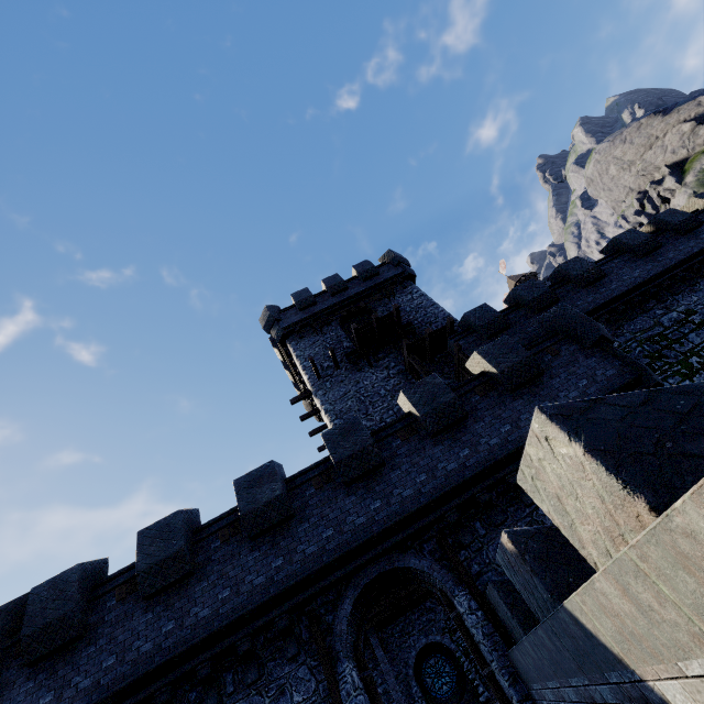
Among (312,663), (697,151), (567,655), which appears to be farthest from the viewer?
(697,151)

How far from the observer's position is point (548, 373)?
457 inches

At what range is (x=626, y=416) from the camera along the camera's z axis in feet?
8.39

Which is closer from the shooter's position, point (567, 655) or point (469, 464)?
point (567, 655)

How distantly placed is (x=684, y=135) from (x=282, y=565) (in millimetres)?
109042

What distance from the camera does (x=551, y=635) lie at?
403 cm

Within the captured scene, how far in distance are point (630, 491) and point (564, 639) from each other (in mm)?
2625

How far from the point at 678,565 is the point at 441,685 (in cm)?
2740

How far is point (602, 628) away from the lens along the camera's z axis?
2803 millimetres

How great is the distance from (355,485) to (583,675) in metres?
7.11

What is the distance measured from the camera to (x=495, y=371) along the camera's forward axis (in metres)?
11.6

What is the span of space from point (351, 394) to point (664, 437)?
17.1 metres

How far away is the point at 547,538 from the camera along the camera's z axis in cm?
469

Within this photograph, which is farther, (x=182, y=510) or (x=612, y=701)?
(x=182, y=510)

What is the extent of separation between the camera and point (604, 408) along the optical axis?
8.63ft

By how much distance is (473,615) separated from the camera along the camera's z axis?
7992mm

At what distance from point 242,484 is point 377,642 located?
16469 mm

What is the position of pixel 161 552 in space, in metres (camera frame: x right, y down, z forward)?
(-5.26, 5.53, 9.70)

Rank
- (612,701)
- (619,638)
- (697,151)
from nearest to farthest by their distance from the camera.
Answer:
(619,638), (612,701), (697,151)

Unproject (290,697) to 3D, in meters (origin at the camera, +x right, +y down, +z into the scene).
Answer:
(-1.36, 7.71, 7.84)

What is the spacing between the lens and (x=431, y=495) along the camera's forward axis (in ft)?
31.9

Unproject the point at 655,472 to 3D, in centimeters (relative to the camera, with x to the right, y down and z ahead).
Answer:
(195, 78, 227)
